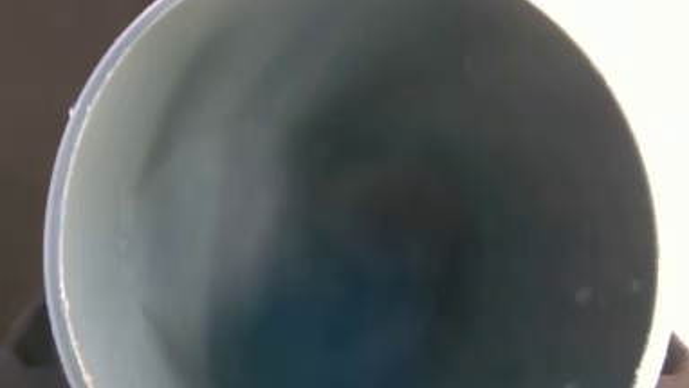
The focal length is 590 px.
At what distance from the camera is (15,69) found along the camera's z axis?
0.23 meters

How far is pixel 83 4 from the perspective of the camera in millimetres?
265

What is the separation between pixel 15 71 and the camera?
0.23 metres

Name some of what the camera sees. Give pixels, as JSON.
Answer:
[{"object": "teal-green tumbler", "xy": [359, 226]}]

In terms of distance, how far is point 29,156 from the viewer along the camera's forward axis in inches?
9.50
